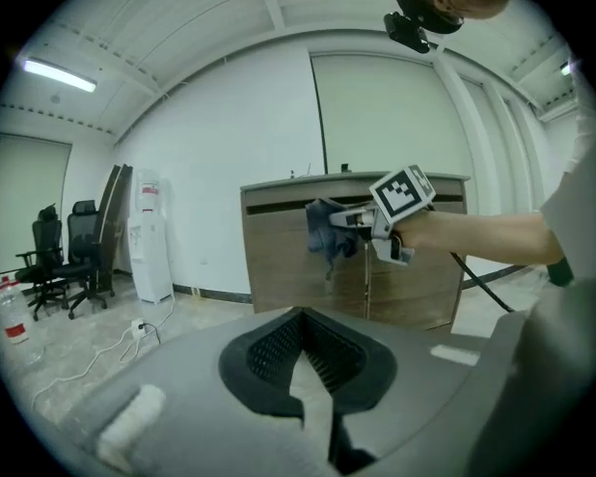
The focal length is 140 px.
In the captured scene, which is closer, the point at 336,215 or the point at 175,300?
the point at 336,215

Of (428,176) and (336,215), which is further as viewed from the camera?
(428,176)

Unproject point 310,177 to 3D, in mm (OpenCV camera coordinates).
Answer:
(34, -174, 392)

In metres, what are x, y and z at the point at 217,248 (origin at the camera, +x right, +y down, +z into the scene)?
(-0.644, 0.082, 1.076)

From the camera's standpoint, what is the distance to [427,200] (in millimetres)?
159

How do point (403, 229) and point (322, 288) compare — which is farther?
point (322, 288)

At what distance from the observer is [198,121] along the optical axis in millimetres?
1005

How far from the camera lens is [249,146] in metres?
0.956

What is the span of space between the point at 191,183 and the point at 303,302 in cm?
132.6

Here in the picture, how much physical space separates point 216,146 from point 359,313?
1454 millimetres

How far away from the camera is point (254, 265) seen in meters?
0.454

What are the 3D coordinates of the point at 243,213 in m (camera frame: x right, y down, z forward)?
(-0.174, -0.079, 0.445)

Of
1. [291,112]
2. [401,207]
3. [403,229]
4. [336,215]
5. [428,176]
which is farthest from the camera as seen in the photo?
[291,112]

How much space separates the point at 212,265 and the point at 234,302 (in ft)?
1.194

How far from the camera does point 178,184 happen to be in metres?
1.089

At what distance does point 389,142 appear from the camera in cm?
96.4

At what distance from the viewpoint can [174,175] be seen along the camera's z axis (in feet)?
3.583

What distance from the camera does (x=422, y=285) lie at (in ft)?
1.207

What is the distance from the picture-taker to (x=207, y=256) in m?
1.099

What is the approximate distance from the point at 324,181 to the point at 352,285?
0.319 m

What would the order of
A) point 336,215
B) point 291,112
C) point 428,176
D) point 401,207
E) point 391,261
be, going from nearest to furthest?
point 401,207
point 391,261
point 336,215
point 428,176
point 291,112

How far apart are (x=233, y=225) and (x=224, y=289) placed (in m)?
0.546

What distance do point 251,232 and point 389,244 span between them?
0.376 metres
